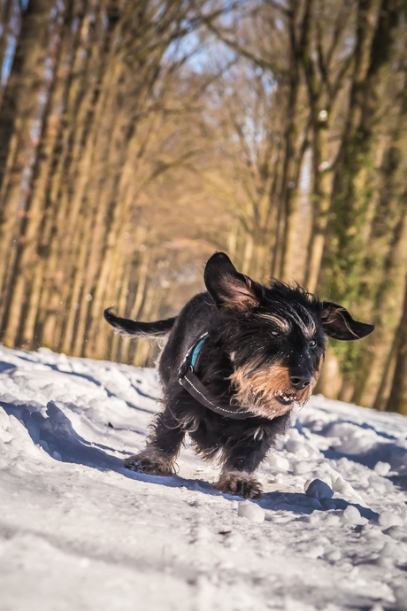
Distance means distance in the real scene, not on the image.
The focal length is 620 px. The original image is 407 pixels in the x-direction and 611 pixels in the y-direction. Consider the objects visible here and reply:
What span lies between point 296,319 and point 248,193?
23.4 m

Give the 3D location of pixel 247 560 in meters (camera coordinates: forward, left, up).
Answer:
(2.44, -0.17, -1.00)

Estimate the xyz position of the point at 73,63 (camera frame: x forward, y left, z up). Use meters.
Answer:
(15.27, 3.19, 5.95)

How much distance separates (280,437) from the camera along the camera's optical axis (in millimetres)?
4797

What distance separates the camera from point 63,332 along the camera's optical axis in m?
19.4

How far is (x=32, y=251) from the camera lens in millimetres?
15023

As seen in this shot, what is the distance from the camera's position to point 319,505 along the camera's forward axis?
147 inches

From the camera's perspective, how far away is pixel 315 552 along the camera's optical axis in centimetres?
267

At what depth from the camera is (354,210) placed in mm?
15266

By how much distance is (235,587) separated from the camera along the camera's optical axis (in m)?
2.12

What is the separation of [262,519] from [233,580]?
3.40ft

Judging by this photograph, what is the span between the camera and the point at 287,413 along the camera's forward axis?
173 inches

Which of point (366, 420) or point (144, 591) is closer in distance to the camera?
point (144, 591)

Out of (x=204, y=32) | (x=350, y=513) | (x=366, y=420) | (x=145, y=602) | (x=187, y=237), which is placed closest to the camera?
(x=145, y=602)

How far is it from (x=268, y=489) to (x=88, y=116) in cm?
1436

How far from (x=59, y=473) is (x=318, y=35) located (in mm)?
16348

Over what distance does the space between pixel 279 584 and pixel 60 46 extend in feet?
49.4

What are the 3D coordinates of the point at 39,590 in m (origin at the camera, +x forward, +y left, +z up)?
(1.82, 0.48, -0.83)

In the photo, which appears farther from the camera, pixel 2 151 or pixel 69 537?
pixel 2 151

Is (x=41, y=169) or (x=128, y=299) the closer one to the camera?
(x=41, y=169)

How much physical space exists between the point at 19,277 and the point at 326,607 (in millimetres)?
13361

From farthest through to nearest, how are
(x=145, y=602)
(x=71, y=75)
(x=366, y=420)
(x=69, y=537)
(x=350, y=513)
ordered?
(x=71, y=75) > (x=366, y=420) > (x=350, y=513) > (x=69, y=537) > (x=145, y=602)

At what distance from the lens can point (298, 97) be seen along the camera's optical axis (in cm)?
1919
